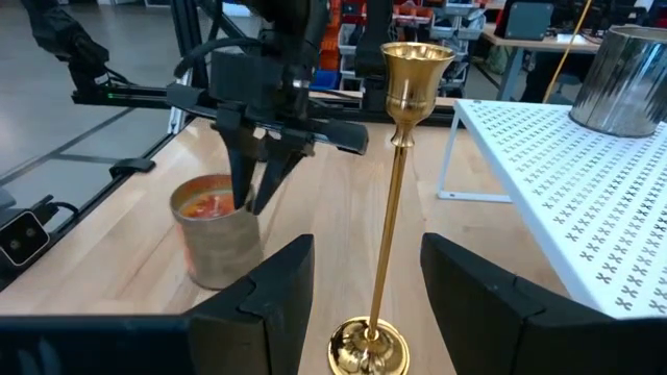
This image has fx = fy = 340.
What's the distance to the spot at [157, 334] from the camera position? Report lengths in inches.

1.4 in

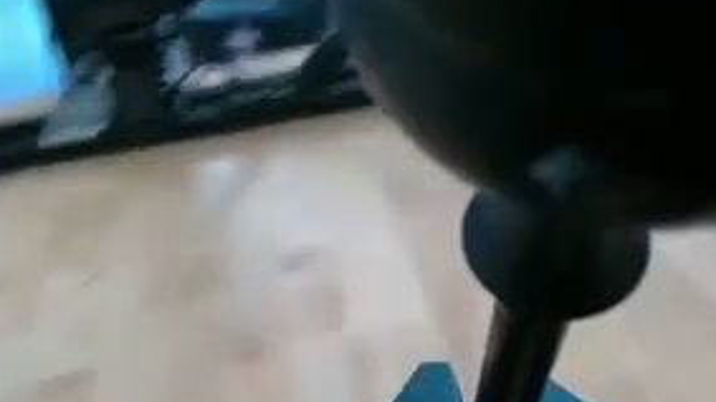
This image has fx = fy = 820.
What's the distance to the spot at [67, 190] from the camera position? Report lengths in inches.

25.5 in

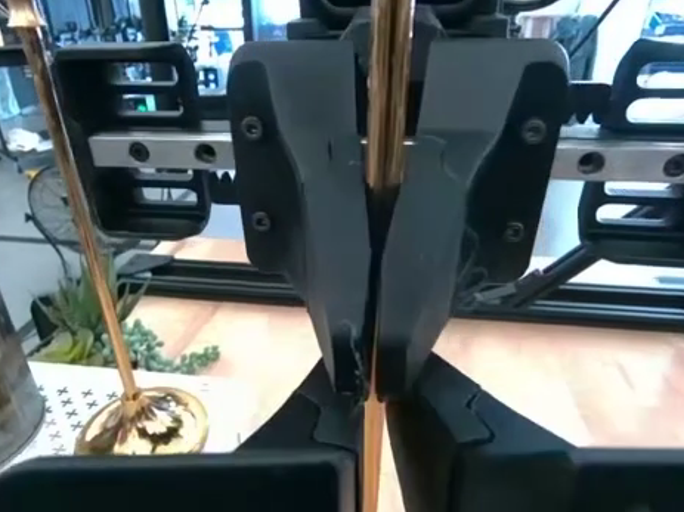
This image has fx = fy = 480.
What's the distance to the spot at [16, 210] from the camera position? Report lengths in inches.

117.9 in

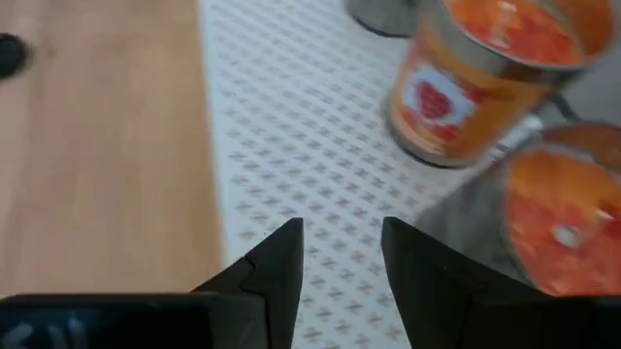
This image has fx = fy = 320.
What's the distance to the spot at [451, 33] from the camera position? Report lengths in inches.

4.8 in

